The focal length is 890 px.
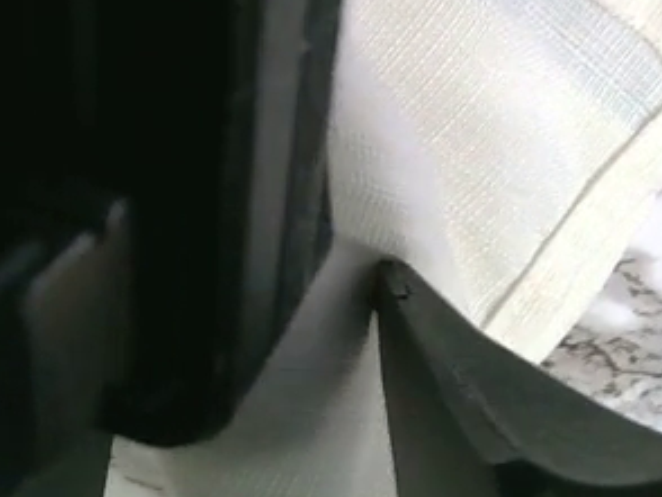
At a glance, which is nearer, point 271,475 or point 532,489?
point 532,489

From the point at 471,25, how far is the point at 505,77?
12 mm

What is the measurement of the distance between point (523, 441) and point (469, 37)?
0.09m

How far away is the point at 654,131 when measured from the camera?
0.17 m

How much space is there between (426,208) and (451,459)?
0.08 meters

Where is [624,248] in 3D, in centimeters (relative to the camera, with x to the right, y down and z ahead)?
(5.7, 0.0, 17.7)

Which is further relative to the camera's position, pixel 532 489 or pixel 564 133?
pixel 564 133

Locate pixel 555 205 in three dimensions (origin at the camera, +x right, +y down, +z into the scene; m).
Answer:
(0.042, -0.008, 0.168)

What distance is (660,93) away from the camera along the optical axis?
0.539 ft

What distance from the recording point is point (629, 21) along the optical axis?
157 millimetres

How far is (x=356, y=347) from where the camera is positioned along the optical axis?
158 millimetres

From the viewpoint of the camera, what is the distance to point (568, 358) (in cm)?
18.7

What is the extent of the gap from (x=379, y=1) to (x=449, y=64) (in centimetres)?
1.7

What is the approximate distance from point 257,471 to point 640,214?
0.09 meters

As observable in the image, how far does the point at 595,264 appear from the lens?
17.6cm

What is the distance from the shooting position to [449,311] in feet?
0.39

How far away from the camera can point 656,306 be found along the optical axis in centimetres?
18.7

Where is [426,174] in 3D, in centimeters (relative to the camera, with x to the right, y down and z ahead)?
(1.7, -1.3, 15.6)

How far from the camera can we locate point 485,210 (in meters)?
0.16

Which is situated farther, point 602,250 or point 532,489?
point 602,250
